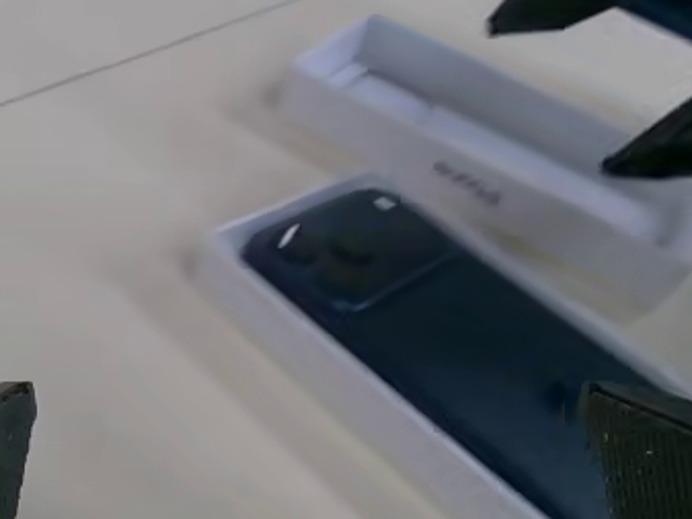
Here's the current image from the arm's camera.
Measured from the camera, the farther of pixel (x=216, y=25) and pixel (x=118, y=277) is pixel (x=216, y=25).
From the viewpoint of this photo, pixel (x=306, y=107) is 35.8 centimeters away.
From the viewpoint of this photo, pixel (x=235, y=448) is 21.3 centimeters away.
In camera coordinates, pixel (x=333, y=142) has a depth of 35.6 centimeters.
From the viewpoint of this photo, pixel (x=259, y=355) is 24.3 centimeters away.
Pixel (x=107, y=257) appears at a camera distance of 25.3 centimeters.
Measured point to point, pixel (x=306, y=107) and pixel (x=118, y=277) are 14.2 centimeters apart.
